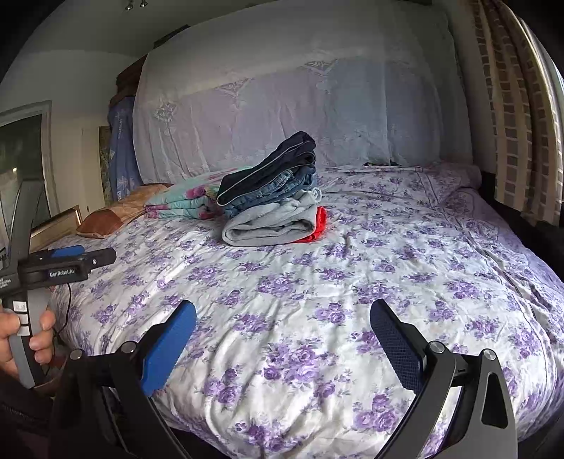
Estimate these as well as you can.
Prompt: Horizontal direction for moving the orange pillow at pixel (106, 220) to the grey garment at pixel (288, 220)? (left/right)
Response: Right.

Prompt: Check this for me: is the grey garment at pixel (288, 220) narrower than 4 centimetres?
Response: No.

